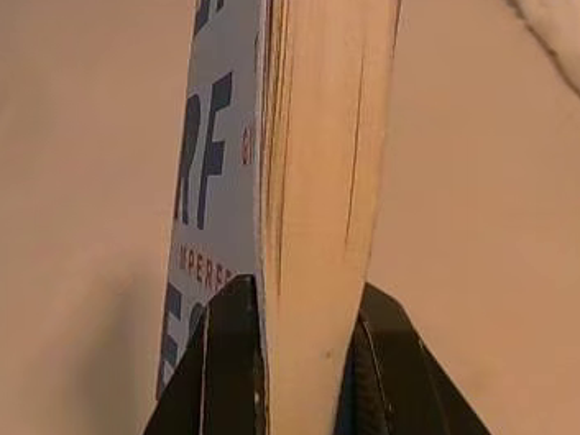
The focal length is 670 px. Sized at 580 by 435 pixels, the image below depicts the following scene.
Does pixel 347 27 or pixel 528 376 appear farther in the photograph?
pixel 528 376

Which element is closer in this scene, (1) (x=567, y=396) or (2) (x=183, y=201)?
(2) (x=183, y=201)

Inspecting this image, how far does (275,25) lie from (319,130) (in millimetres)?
14

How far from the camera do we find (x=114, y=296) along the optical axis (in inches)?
21.28

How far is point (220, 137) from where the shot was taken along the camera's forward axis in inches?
5.47

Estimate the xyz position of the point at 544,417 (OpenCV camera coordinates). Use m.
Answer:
(0.173, 0.136, 0.477)

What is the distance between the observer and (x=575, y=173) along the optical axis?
694mm

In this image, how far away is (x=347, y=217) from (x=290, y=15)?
0.03 m

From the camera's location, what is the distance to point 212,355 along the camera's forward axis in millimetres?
76

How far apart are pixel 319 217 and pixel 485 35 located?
0.90 metres

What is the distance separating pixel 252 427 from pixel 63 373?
0.46m

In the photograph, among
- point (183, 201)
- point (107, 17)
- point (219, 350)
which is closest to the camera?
point (219, 350)

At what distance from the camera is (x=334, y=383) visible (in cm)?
8.0

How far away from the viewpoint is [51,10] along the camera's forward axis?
2.952 feet

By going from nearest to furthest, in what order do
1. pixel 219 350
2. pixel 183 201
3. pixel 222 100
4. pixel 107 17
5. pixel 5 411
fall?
1. pixel 219 350
2. pixel 222 100
3. pixel 183 201
4. pixel 5 411
5. pixel 107 17

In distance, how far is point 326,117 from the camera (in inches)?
3.27

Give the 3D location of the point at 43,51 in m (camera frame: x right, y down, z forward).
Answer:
(-0.309, -0.208, 0.829)

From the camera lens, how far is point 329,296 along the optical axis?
0.266 feet

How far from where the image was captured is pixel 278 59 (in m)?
0.08

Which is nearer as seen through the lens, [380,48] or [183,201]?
[380,48]

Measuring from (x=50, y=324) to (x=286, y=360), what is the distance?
48.7cm

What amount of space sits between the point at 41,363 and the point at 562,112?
613 mm

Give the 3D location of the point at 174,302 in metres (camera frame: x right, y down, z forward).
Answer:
(-0.037, 0.027, 0.216)
